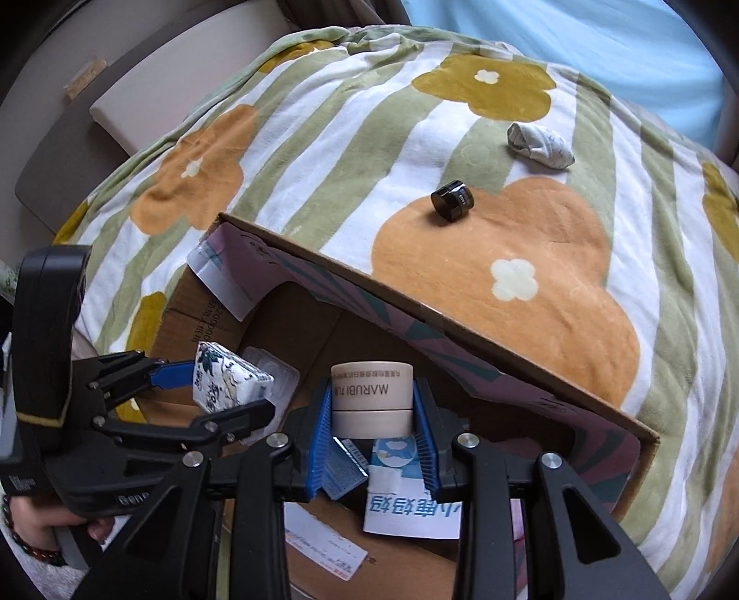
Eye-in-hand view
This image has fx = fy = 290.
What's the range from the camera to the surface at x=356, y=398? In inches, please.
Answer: 4.1
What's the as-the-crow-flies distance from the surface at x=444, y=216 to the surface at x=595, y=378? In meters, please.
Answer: 0.204
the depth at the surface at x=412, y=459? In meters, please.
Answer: 0.172
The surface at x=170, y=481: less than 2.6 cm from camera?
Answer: No.
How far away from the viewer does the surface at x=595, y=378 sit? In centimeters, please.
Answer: 17.1
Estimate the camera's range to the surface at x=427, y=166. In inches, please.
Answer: 11.2
